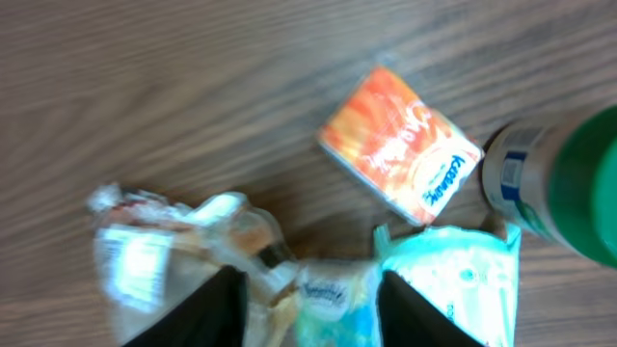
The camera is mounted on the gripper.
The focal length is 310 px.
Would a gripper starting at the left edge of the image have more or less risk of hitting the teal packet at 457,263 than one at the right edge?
less
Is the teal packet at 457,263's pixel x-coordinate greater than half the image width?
yes
